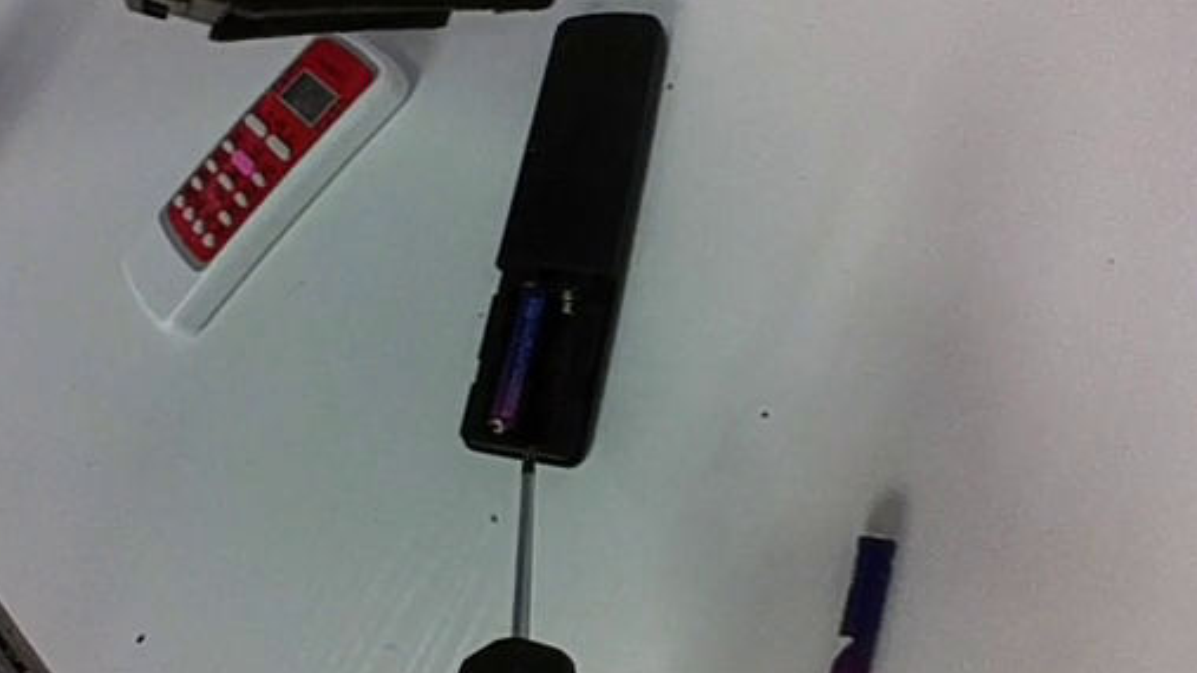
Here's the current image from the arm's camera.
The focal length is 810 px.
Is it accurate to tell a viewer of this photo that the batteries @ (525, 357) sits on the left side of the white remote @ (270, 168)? no
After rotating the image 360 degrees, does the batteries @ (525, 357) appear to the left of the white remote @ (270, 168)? no
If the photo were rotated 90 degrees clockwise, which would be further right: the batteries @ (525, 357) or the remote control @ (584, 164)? the remote control
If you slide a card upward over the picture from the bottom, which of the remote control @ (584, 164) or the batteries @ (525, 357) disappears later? the remote control
